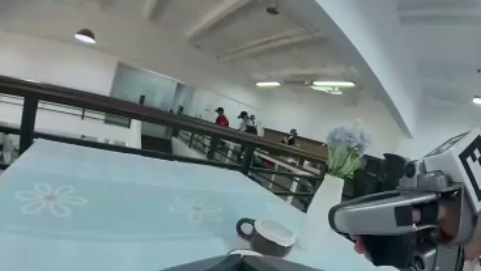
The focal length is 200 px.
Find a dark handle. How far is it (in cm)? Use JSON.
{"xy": [245, 221], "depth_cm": 45.0}
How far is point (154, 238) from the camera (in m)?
0.364
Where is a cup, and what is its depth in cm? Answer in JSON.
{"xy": [267, 237], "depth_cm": 39.6}
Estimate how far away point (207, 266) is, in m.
0.094
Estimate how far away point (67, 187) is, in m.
0.403
